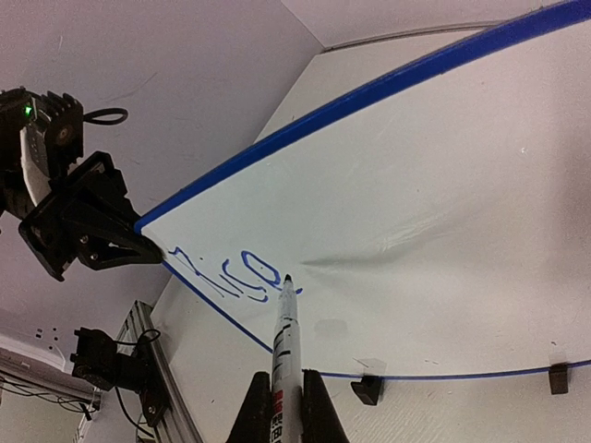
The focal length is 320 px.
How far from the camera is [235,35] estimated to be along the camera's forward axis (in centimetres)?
59.1

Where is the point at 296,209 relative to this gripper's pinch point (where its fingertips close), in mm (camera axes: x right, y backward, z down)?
(1, -40, -56)

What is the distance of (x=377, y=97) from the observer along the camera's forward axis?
0.09 m

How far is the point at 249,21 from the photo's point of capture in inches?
23.44

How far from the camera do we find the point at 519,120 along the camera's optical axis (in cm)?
7.3

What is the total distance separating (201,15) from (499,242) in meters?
0.67

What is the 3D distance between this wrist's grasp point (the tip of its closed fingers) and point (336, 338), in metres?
0.12

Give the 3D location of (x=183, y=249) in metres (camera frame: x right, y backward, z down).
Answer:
(-0.067, -0.194, 0.017)

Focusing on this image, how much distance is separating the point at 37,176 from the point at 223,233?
0.15m

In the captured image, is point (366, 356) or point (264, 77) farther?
point (264, 77)

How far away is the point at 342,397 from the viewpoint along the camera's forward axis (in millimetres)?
267

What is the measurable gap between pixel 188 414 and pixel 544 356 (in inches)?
17.75

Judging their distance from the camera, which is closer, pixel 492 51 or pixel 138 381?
pixel 492 51

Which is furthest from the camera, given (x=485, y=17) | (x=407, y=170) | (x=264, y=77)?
(x=264, y=77)

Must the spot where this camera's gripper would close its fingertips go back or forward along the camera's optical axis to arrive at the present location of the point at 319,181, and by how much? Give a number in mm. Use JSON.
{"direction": "forward", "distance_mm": 24}

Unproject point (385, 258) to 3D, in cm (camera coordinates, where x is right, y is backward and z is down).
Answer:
(4.3, -13.6, 1.6)

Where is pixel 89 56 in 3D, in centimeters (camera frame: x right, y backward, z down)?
(-37.2, -45.9, -31.0)

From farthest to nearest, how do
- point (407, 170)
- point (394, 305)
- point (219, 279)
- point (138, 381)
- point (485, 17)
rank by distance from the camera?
point (138, 381), point (485, 17), point (219, 279), point (394, 305), point (407, 170)

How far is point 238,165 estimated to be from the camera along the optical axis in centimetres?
12.7

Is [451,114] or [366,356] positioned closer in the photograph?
[451,114]

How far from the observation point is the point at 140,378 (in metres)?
0.47

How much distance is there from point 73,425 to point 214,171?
1016 mm

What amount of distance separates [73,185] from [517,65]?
0.891 feet

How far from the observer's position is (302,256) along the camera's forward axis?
15.5 cm

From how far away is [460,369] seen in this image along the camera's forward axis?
18.6cm

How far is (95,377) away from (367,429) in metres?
0.41

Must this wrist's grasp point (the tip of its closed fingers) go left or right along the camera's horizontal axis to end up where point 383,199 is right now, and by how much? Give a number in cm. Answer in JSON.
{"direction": "right", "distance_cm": 3.3}
